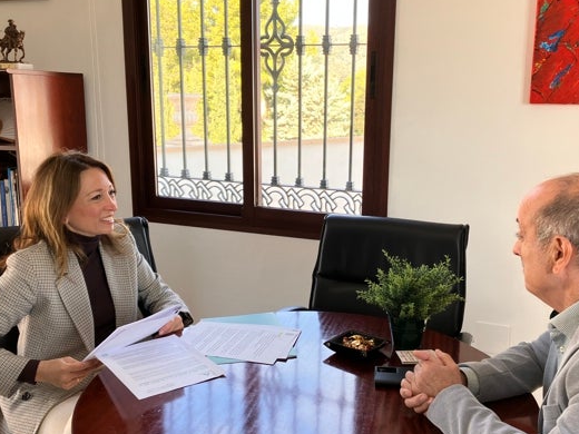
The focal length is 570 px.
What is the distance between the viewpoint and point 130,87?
2915mm

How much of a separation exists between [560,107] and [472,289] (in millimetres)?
843

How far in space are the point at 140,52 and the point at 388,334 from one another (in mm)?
2030

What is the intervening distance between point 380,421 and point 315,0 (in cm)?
200

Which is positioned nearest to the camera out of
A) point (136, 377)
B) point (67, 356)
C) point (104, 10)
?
point (136, 377)

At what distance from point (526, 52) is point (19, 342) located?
2.05 meters

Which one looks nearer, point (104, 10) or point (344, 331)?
point (344, 331)

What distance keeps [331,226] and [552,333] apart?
3.50 feet

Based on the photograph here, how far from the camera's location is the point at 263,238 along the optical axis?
282 cm

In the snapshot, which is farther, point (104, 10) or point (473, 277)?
point (104, 10)

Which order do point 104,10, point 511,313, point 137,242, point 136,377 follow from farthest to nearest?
point 104,10 → point 511,313 → point 137,242 → point 136,377

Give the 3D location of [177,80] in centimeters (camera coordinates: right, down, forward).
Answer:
(-57, -70, 293)

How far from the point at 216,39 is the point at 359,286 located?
1.51m

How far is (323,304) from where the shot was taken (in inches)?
79.7

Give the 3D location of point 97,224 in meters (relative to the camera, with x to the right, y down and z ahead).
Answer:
(-0.57, 0.02, 1.70)

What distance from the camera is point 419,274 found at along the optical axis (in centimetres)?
139

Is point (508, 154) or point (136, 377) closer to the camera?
point (136, 377)

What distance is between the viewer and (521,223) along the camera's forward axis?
104 cm

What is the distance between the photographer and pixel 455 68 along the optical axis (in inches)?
91.2

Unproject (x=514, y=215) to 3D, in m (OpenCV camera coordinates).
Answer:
(0.95, -0.01, 2.33)

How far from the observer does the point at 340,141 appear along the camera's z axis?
2658mm

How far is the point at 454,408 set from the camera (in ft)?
3.49

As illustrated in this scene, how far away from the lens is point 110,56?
2933 mm
